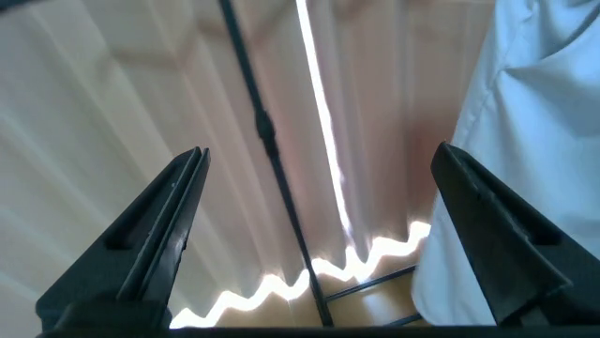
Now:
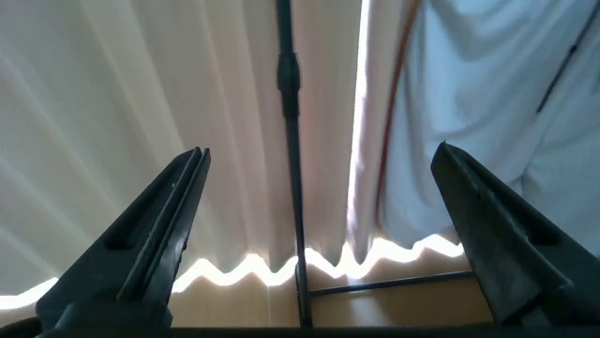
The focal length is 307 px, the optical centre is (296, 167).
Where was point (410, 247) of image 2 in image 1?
[406, 240]
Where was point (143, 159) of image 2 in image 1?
hidden
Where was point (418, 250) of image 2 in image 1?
[415, 241]
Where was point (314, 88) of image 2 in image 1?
[288, 125]
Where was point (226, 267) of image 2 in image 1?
[248, 292]
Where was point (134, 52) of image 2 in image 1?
[143, 130]
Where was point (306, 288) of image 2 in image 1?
[321, 295]
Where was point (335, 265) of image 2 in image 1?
[342, 268]
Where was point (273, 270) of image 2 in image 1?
[289, 284]
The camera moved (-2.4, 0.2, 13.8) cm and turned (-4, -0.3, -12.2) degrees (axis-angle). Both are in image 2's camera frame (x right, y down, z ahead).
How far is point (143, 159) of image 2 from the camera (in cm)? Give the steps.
Match in image 1: hidden, so can't triangulate
Depth by eye ≈ 74.3 cm
